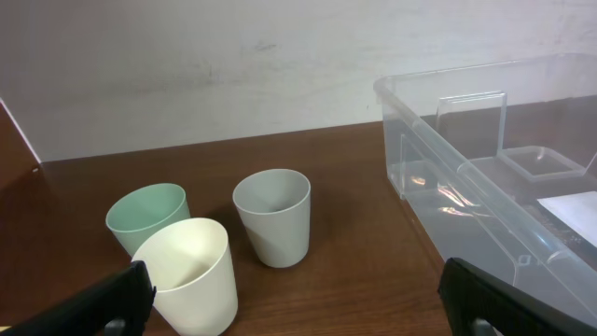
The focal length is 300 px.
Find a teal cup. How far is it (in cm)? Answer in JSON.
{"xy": [152, 208], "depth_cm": 33.7}
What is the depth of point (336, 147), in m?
0.55
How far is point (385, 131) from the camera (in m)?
0.40
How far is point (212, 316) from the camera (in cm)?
23.6
